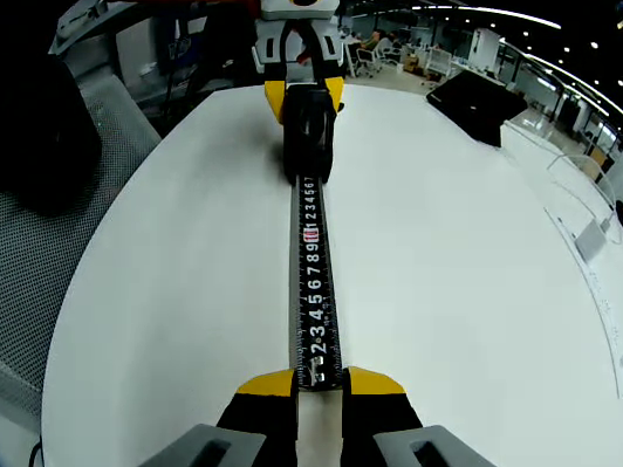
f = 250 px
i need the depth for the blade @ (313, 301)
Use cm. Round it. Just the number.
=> 14
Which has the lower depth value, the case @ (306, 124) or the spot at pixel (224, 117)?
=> case @ (306, 124)
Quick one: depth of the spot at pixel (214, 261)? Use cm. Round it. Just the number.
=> 17
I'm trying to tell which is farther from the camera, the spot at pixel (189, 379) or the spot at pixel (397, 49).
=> spot at pixel (397, 49)
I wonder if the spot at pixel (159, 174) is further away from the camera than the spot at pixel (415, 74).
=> no
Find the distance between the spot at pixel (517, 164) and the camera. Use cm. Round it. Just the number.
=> 33
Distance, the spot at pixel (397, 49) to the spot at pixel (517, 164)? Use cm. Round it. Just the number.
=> 515
